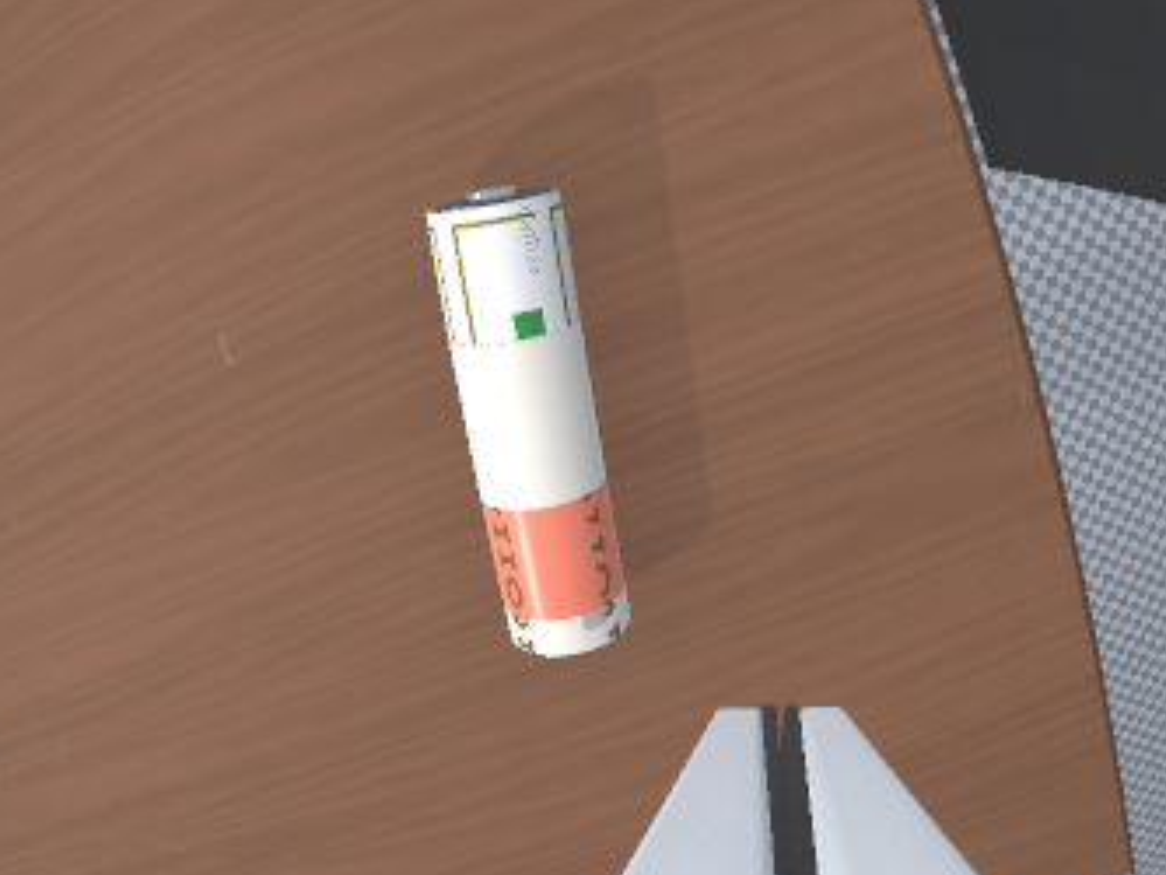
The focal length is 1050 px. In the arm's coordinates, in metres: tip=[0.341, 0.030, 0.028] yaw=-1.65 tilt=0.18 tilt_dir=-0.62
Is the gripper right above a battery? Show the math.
Battery: at (530, 414)
Going straight down, the gripper lands at: (723, 545)
Error right in the image ≈ -0.028 m
Error up in the image ≈ 0.028 m
Image right, in the arm's axes = (cos(yaw), sin(yaw)) = (cos(-1.65), sin(-1.65)) = (-0.079, -0.997)
Image up, in the arm's axes = (-sin(yaw), cos(yaw)) = (0.997, -0.079)
Move = error right * image right + error up * image up = -0.028 * (-0.079, -0.997) + 0.028 * (0.997, -0.079) = (0.030, 0.026) m
Target = tip + move = (0.341, 0.030) + (0.030, 0.026) = (0.371, 0.056) m
Distance to move = sqrt(0.030^2 + 0.026^2) = 0.040 m
Lined up (within 0.02 m)? 0.040 >= 0.02, so no
